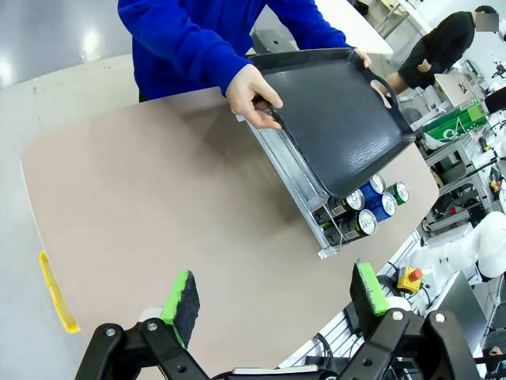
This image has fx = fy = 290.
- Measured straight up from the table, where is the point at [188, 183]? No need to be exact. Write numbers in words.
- Zero centimetres
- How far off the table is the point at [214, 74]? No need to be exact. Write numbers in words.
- Eighteen centimetres
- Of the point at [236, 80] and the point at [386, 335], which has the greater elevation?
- The point at [386, 335]
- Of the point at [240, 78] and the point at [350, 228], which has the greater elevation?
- The point at [240, 78]
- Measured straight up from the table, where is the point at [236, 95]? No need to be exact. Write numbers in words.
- Nineteen centimetres
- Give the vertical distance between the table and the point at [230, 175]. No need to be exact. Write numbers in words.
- Zero centimetres
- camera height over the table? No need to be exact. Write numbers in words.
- Forty-nine centimetres
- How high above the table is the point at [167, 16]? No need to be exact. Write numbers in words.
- Nineteen centimetres
